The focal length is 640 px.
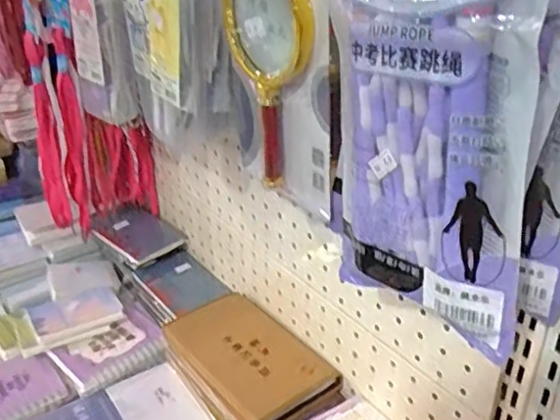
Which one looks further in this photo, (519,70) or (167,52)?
(167,52)

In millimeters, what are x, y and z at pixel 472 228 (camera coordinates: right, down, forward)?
(103, 10, 337)

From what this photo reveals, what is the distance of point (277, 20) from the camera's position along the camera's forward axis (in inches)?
16.93

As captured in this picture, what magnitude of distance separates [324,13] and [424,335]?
0.910ft

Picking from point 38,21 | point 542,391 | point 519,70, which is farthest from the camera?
point 38,21

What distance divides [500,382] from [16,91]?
0.884m

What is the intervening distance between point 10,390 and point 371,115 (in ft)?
1.775

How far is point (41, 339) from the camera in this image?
2.401 feet

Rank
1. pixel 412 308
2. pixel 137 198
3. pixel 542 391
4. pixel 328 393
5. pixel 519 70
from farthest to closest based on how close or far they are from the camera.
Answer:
pixel 137 198
pixel 328 393
pixel 412 308
pixel 542 391
pixel 519 70

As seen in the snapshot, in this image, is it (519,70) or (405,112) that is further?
(405,112)

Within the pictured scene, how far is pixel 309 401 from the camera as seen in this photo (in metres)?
0.633

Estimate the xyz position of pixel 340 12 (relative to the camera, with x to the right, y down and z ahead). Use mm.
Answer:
(36, -116, 372)

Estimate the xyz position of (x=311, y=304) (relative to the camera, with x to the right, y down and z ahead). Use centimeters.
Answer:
(3.3, 9.7, 65.2)

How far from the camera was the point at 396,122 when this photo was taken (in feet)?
1.176

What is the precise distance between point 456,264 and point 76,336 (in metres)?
0.530

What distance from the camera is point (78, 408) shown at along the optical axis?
2.225ft

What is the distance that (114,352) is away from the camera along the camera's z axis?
0.736 metres

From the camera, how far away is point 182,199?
2.744 ft

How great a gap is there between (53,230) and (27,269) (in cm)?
6.3

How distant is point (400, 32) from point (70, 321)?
569 mm

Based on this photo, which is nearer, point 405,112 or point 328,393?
point 405,112

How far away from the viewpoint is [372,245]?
396 mm

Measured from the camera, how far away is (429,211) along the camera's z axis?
0.355m
